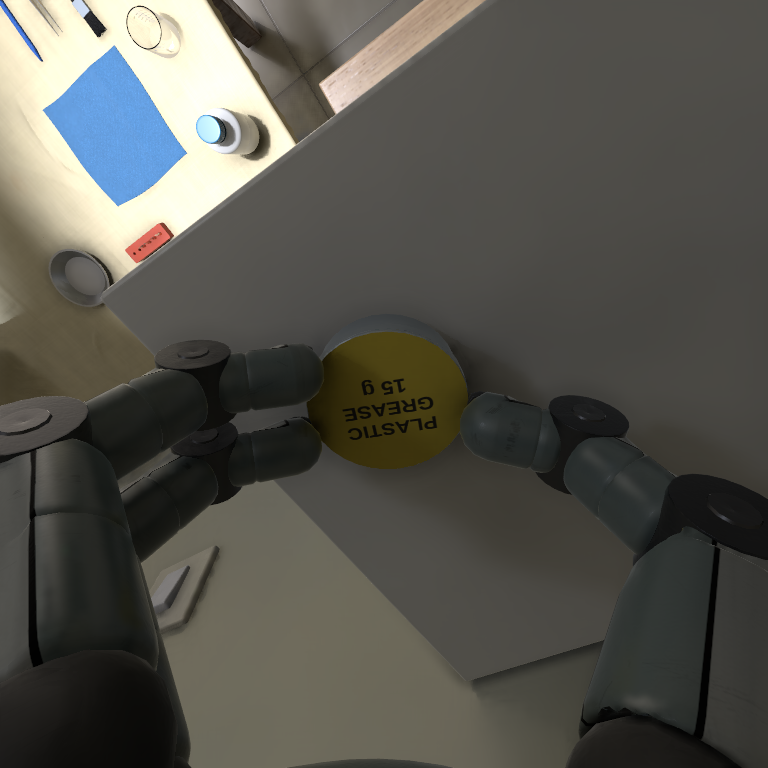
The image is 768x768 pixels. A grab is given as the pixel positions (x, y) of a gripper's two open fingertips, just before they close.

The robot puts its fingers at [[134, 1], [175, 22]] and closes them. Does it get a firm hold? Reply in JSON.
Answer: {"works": false, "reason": "blocked"}

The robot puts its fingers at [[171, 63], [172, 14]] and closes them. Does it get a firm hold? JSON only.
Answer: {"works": true}

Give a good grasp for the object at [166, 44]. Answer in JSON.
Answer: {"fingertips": [[150, 32], [190, 51]]}

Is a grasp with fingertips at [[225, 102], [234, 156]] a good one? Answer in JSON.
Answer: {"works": true}

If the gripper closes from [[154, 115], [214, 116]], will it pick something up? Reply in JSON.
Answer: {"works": false, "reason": "finger_hits_object"}

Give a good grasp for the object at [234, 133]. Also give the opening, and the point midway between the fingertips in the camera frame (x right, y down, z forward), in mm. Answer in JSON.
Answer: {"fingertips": [[220, 106], [223, 156]], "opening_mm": 55, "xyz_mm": [-205, -319, 531]}

